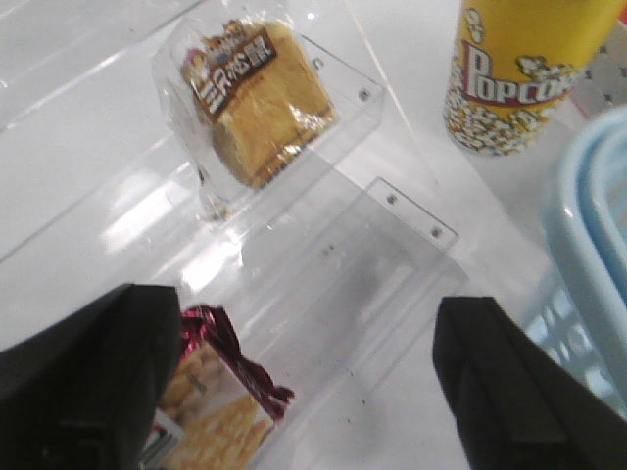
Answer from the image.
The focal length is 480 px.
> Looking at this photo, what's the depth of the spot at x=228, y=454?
283 mm from the camera.
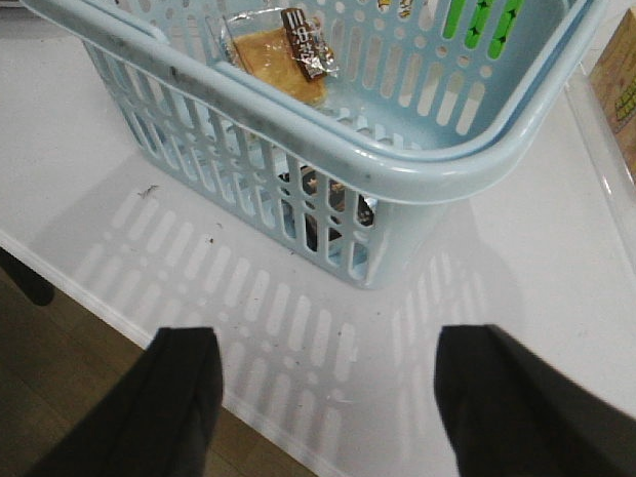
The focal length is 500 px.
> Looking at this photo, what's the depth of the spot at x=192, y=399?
86 mm from the camera.
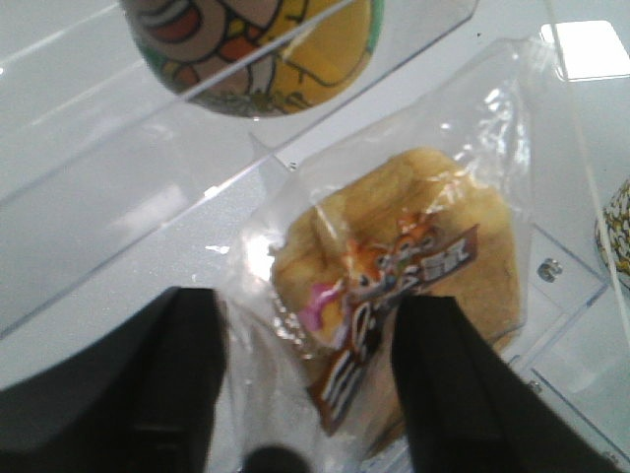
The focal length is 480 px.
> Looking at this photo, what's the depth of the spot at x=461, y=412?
78 mm from the camera.
